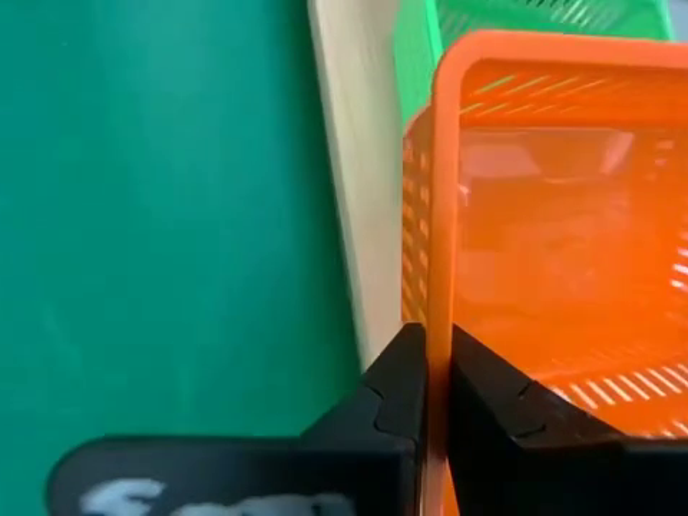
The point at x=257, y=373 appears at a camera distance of 8.8 inches.
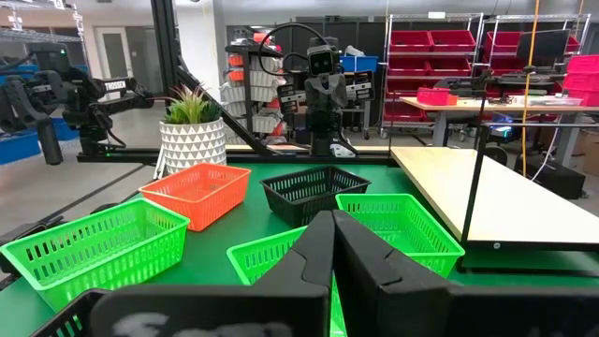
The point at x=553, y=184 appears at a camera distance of 99.6 inches.
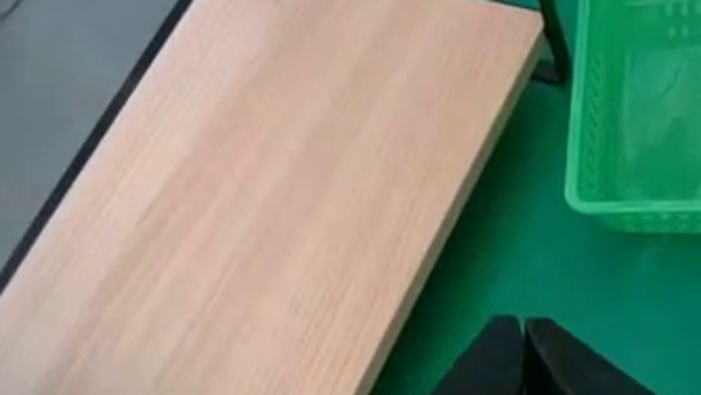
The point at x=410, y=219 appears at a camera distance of 11.0 inches.
